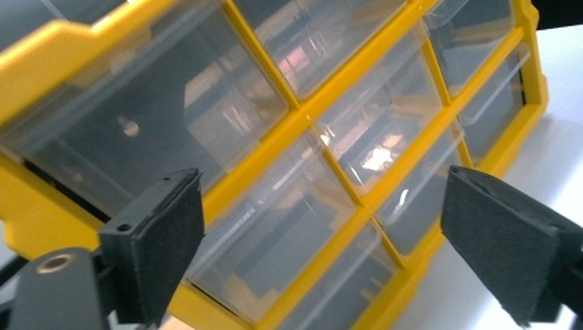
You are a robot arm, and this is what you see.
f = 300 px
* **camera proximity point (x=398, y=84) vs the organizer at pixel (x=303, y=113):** The organizer at pixel (x=303, y=113).
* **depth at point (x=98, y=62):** 126 millimeters.
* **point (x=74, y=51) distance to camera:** 119 millimeters.
